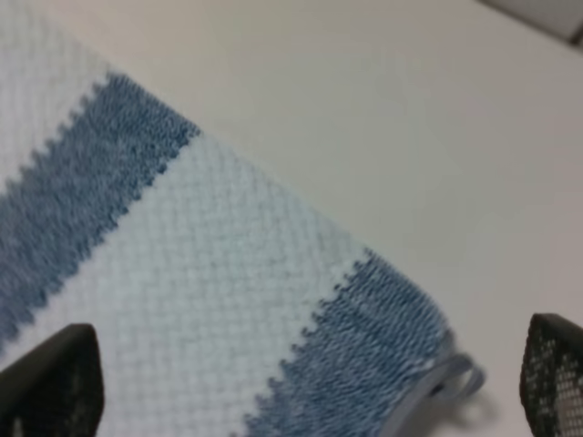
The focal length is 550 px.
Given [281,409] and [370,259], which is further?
[370,259]

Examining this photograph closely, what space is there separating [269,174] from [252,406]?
0.116m

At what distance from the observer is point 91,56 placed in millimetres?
287

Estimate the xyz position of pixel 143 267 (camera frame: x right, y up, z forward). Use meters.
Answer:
(-0.066, -0.021, 0.246)

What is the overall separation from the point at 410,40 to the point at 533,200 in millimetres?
118

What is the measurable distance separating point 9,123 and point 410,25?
9.01 inches

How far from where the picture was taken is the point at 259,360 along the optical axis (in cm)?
23.9

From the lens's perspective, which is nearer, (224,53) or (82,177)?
(82,177)

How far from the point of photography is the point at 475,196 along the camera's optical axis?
0.973 feet

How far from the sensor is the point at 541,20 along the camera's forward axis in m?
0.347

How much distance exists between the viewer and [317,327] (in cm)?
24.3

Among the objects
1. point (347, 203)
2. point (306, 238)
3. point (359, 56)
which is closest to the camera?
point (306, 238)

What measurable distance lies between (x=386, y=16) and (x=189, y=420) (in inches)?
9.90

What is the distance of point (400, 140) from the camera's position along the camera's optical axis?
1.000 feet

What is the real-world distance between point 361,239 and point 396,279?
3.1cm

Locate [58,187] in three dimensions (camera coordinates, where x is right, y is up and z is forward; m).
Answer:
(-0.105, 0.015, 0.252)

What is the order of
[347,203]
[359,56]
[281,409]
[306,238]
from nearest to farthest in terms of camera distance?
[281,409], [306,238], [347,203], [359,56]

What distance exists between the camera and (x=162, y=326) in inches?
9.46

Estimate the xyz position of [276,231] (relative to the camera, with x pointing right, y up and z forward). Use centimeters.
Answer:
(-0.8, -0.5, 25.4)

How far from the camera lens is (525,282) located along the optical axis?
0.919 ft

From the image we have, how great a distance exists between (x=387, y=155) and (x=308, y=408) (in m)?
0.140

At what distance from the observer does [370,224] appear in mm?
283

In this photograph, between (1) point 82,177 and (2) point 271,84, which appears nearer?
(1) point 82,177
